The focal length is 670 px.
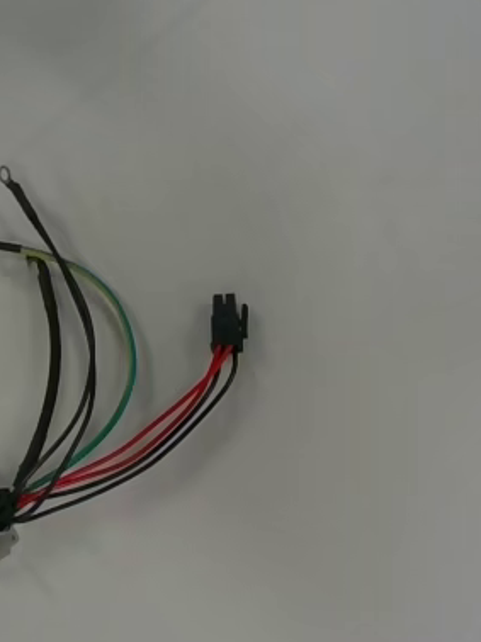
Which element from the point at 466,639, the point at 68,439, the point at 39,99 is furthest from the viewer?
the point at 39,99

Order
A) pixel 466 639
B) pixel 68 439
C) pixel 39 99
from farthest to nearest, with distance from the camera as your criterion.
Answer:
pixel 39 99 → pixel 68 439 → pixel 466 639

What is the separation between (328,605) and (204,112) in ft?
0.757

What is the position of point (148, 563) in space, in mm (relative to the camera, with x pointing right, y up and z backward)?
(-40, -106, -281)

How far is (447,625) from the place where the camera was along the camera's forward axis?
26.7 cm

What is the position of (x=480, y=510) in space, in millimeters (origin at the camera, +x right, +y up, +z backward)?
(99, -79, -277)

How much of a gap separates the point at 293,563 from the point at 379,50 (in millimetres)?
238

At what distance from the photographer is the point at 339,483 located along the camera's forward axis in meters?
0.284

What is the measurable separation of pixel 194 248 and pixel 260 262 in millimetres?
31

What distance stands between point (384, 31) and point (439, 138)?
0.059 m

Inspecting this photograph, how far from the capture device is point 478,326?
0.296 m

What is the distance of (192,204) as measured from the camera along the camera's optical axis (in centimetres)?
31.7

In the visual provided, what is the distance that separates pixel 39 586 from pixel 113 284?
0.141 meters

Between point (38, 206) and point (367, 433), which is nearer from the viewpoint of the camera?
point (367, 433)

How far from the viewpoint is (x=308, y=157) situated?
31.8 cm

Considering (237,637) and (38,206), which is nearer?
(237,637)

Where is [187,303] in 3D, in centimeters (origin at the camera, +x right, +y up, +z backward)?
(-2.4, 0.8, -30.6)

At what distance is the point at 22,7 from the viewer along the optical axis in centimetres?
34.5

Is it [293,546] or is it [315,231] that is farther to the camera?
[315,231]

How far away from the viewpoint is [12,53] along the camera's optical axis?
0.339 metres

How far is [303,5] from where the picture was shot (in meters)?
0.335

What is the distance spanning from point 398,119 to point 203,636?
24.7 cm

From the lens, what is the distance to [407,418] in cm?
28.8
